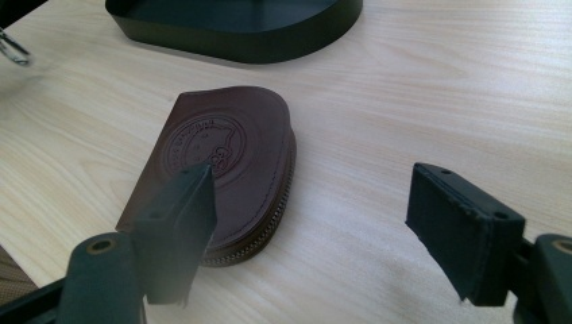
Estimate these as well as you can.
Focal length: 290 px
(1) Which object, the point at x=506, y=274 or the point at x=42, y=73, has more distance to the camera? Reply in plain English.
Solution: The point at x=42, y=73 is farther.
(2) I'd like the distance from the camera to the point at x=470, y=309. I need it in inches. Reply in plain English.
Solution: It's 5 inches away.
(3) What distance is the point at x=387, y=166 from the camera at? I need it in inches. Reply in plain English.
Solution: It's about 7 inches away.
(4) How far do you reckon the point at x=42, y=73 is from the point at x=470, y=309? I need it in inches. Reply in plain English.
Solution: I get 17 inches.
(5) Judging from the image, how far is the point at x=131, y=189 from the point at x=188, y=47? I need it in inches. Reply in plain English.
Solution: Looks like 6 inches.
